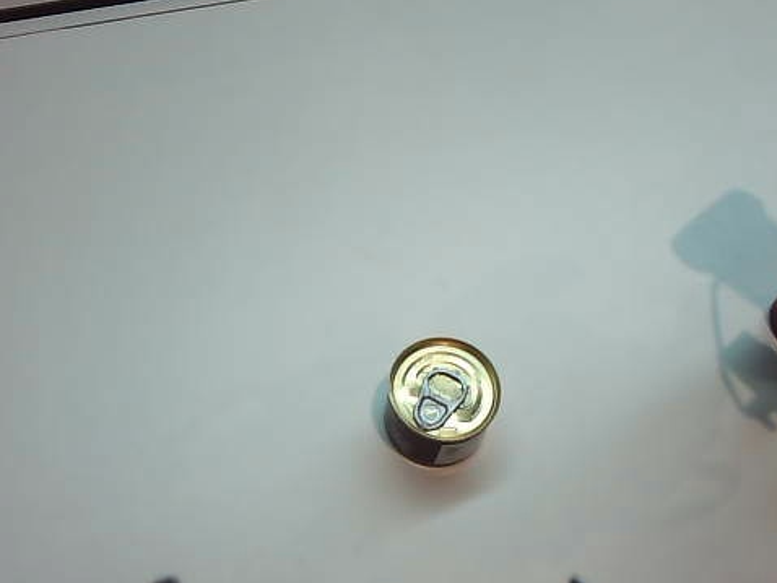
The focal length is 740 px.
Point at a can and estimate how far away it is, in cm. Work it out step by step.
Location: (446, 388)
Endpoints: (442, 338), (442, 465)
Size in pixels = 465 − 338 = 127 px
Actual size ≈ 6.3 cm
Distance = focal length × actual size / size in pixels = 740 × 6.3 / 127 = 36.7 cm
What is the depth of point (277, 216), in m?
0.43
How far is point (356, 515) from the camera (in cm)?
34.6
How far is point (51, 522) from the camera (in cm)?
32.6
